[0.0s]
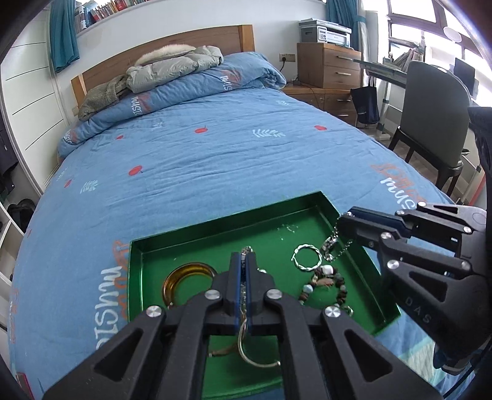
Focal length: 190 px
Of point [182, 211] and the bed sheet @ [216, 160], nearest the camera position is point [182, 211].
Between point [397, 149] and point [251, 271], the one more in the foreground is point [251, 271].
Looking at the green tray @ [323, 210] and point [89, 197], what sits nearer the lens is the green tray @ [323, 210].
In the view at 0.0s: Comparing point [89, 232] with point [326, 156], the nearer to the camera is point [89, 232].
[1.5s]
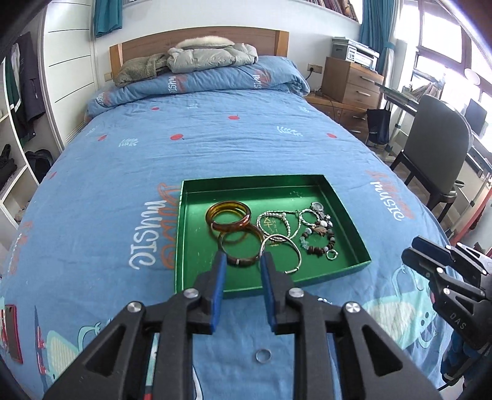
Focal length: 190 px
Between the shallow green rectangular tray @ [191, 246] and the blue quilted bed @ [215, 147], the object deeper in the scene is the blue quilted bed.
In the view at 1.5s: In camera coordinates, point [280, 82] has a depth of 105.9 cm.
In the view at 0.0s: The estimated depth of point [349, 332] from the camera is 5.2 cm.
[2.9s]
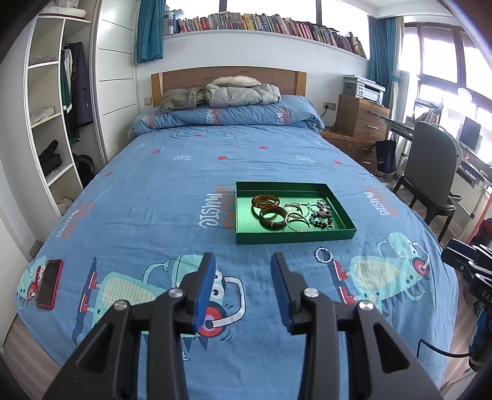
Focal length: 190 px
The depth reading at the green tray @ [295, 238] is 40.9 cm.
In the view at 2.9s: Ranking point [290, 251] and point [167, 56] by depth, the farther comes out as point [167, 56].
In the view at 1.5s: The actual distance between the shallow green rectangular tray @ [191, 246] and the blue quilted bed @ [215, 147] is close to 31.6 cm.
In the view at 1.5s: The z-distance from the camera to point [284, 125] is 66.5 cm.
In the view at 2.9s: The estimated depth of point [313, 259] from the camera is 37.8 cm.
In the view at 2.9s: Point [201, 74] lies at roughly 146.9 cm from the camera.
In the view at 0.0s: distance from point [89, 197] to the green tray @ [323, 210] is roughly 56.0 cm
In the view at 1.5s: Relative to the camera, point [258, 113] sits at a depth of 73.8 cm.
